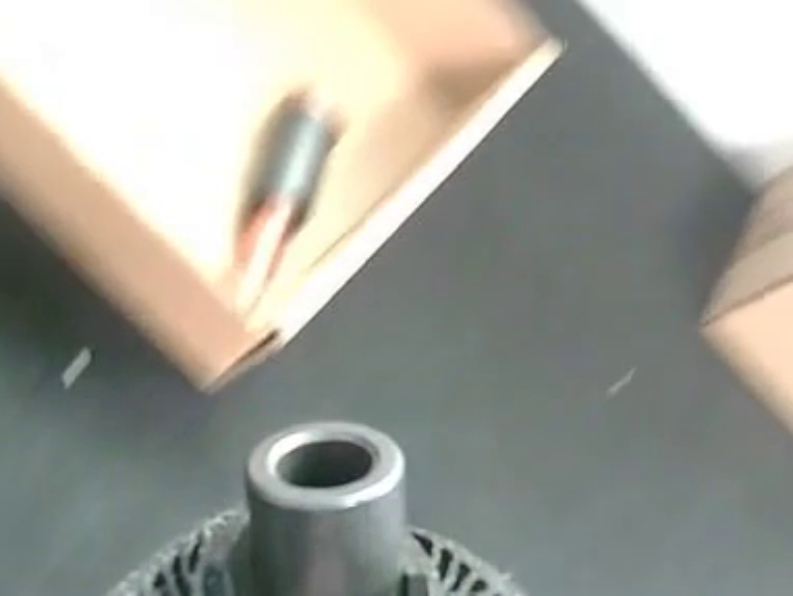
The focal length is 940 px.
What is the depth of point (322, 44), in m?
0.30
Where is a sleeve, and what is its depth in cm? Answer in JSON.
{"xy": [324, 534], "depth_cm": 10.8}
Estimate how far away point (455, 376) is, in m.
0.30
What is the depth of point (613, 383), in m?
0.34
